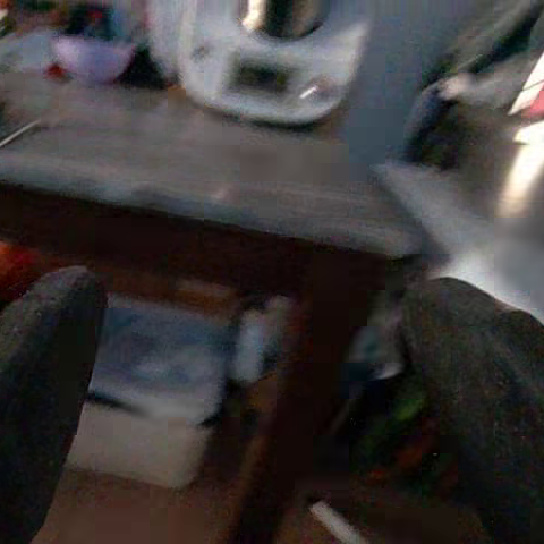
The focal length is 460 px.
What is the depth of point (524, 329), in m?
0.07
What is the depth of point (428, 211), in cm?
48.9
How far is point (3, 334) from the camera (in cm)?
7.0
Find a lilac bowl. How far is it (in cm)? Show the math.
Location: (94, 61)
Opposite edges: (55, 56), (127, 65)
Size in pixels = sqrt((127 - 55)**2 + (65 - 56)**2) = 73 px
True size ~ 13.0 cm
Depth = focal length * true size / size in pixels = 460 * 13.0 / 73 = 81.9 cm
